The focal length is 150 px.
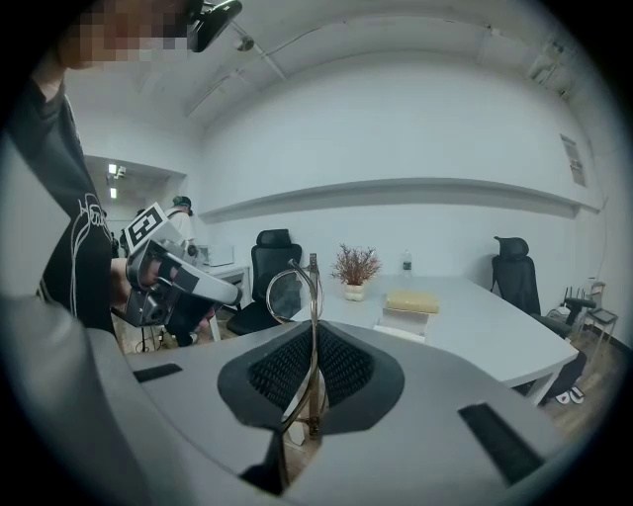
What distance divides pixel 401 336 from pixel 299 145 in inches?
59.11

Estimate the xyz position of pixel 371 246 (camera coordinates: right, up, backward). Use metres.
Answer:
(0.442, 0.029, -1.162)

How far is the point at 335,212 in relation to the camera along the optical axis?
1252 mm

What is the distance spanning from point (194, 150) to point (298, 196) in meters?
2.141

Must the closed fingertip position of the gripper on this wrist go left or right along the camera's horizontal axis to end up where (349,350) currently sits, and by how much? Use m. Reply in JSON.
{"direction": "right", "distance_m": 0.025}

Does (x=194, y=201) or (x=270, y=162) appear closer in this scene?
(x=270, y=162)

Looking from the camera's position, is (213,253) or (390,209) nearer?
(390,209)

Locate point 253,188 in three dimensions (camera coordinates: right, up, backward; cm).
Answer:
(-64.8, 63.9, -140.9)

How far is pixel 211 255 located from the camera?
152.6cm

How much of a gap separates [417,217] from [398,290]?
67.7 cm

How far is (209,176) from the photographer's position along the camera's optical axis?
5.721ft

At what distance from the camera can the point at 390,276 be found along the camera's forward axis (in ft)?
3.567

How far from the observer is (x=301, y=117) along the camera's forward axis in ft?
3.758

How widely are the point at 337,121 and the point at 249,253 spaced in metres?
1.632

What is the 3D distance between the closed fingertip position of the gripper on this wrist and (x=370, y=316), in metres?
0.524

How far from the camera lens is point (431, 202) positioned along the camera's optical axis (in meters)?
0.957

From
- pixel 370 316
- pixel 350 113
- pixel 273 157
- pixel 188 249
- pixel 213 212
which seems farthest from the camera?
pixel 213 212

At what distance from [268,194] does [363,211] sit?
0.887 meters

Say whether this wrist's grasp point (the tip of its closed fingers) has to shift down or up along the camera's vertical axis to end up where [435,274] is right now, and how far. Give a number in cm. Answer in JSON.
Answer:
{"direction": "down", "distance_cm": 13.7}

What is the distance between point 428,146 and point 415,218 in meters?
0.555

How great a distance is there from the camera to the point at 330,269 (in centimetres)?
130.8

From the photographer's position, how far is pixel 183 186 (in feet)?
5.775

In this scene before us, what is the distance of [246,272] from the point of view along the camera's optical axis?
167.2 centimetres

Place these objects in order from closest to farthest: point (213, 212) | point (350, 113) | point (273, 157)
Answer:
point (350, 113) < point (273, 157) < point (213, 212)

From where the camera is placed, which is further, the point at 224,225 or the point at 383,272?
the point at 224,225

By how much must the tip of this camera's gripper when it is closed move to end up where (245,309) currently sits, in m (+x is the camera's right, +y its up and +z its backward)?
(-0.627, -0.483, -1.106)

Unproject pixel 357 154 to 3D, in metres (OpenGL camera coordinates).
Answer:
(0.313, 0.730, -1.007)
